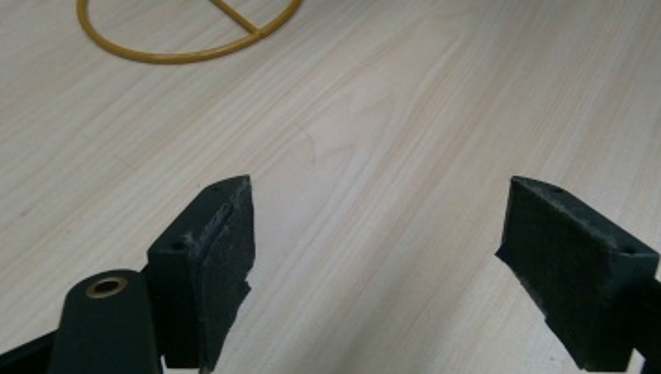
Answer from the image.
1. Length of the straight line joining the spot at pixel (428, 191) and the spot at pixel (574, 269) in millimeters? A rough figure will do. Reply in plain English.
Best guess: 127 mm.
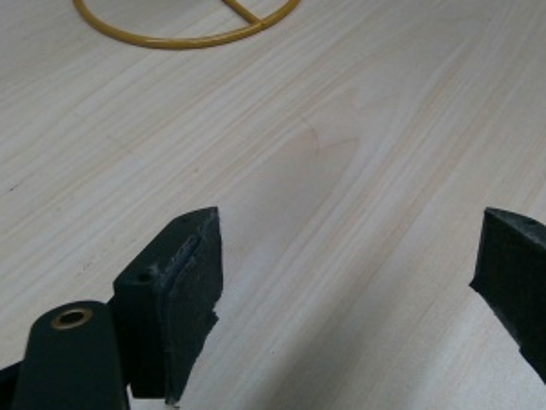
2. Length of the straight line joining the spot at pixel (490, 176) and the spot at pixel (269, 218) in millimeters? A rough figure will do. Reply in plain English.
Best guess: 113 mm.
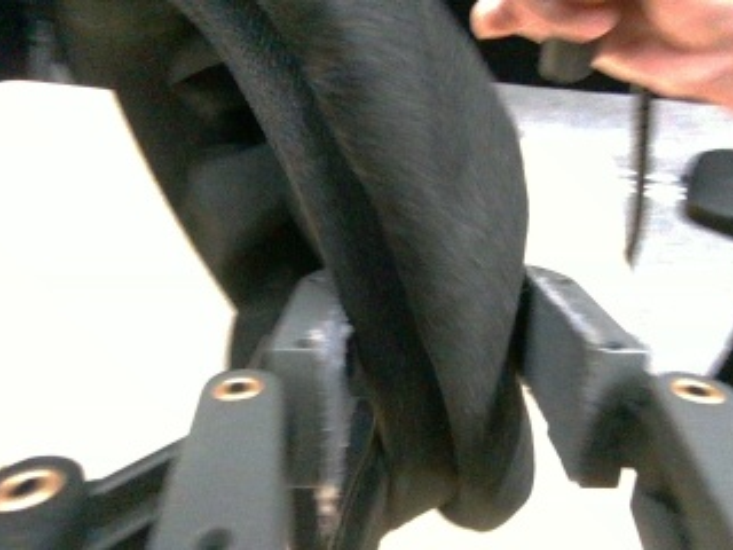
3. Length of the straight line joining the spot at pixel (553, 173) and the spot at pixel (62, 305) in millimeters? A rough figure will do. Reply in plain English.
Best guess: 400 mm.
